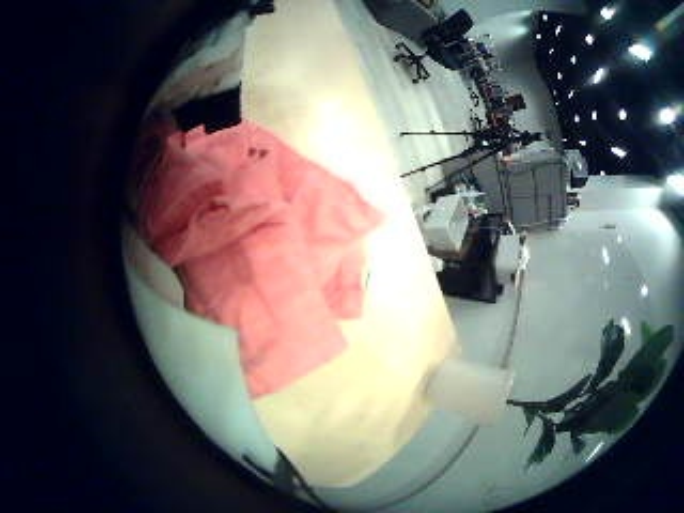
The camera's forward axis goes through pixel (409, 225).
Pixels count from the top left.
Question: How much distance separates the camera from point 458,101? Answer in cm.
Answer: The depth is 293.0 centimeters.

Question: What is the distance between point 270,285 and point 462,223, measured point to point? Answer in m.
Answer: 1.452 meters

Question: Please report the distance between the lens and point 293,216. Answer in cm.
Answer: Point 293,216 sits about 12.4 centimeters away.

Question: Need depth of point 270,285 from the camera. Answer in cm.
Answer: About 10.4 centimeters.

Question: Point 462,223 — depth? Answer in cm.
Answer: 142.4 centimeters or so.

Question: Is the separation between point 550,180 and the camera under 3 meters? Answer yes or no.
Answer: Yes

